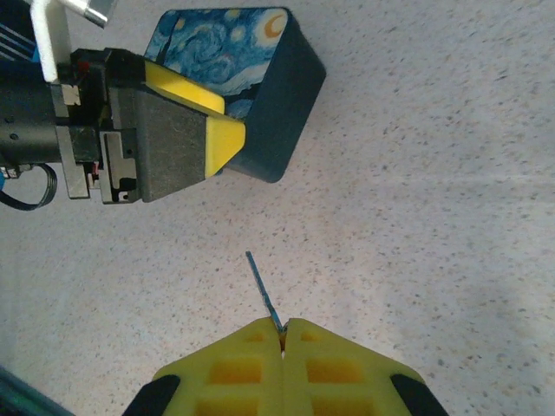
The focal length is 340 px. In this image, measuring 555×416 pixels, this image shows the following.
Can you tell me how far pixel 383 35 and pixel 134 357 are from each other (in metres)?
0.403

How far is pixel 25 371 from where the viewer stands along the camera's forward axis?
1.503ft

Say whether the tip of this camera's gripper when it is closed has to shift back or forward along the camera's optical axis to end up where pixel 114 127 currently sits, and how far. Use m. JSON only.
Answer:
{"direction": "forward", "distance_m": 0.071}

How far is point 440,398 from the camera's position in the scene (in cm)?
21.6

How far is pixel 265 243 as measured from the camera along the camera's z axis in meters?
0.310

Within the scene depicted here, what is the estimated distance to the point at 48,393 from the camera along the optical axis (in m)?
0.422

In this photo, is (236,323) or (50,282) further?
(50,282)

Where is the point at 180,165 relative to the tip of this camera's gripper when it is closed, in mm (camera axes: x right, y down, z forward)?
(-53, -59, 87)

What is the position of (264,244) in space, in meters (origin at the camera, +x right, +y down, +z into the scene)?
(-0.013, 0.030, 0.311)

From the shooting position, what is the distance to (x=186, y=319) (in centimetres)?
33.7

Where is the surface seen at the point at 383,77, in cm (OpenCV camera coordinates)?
(9.0, -11.5, 28.9)

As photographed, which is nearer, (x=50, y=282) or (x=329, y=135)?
(x=329, y=135)

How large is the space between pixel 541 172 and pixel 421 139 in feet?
0.264

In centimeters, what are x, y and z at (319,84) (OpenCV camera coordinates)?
(3.8, -11.8, 31.6)

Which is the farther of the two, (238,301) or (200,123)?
(238,301)

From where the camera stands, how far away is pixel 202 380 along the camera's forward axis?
0.063 meters

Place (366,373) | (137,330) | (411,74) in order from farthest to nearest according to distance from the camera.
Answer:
(137,330)
(411,74)
(366,373)

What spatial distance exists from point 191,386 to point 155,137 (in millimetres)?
135

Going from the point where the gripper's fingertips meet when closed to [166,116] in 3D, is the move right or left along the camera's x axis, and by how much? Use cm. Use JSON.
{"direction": "left", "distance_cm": 5.6}

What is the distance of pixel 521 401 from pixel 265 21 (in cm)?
31.2

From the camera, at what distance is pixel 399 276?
24.6 centimetres

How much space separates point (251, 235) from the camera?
12.61 inches

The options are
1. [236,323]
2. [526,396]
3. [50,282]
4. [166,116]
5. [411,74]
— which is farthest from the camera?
[50,282]

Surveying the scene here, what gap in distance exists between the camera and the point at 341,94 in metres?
0.306

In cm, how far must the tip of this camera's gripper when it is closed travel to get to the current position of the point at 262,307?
21.1

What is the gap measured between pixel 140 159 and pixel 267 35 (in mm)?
155

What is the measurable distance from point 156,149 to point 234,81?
12.7 cm
